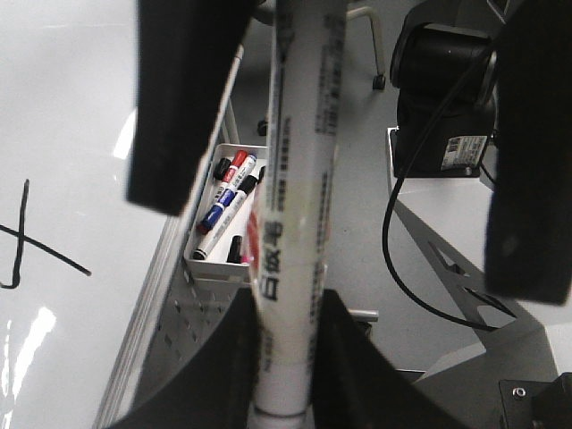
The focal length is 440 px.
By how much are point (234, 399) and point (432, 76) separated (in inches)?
15.81

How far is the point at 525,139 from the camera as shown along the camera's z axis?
0.099m

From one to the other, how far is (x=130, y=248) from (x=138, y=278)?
0.023 m

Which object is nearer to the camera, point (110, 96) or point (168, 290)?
point (168, 290)

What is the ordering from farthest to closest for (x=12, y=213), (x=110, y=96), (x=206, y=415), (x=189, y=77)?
(x=110, y=96) → (x=12, y=213) → (x=189, y=77) → (x=206, y=415)

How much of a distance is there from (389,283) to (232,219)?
854mm

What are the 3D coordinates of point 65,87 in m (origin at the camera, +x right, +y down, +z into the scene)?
(-0.174, -0.086, 0.351)

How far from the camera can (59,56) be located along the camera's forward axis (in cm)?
36.0

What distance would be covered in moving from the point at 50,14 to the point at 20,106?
0.360 ft

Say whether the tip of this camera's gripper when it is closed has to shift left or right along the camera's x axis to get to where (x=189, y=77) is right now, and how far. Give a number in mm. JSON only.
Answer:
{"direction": "left", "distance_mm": 19}

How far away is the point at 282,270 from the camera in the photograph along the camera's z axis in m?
0.096

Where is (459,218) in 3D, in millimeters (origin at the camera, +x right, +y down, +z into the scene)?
(196, 25, 501)

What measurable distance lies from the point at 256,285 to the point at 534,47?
8.0cm

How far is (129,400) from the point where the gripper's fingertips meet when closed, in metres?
0.204

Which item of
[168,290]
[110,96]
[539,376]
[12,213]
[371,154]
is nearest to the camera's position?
[12,213]

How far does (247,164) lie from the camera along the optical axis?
2.057 ft

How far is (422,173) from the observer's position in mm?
513

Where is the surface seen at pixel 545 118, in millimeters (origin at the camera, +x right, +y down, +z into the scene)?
(56, -17, 95)

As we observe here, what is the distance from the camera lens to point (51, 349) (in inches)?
10.11

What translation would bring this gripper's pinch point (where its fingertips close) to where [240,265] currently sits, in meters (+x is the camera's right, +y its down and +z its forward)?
(-0.052, 0.047, 0.394)

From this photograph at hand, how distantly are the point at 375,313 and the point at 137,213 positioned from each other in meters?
0.938

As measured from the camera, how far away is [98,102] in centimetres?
36.7

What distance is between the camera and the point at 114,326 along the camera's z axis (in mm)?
288

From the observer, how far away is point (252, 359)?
0.088 meters

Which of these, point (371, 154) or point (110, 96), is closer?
point (110, 96)

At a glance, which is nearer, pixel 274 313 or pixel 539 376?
pixel 274 313

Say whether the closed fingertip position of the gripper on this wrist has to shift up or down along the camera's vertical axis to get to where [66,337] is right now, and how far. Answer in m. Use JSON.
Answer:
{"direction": "down", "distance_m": 0.051}
